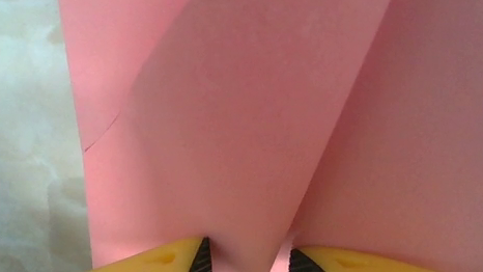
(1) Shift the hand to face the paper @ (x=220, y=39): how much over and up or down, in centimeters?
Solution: left 0.8 and up 5.0
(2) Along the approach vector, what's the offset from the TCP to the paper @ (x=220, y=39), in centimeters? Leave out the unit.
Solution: 0.5
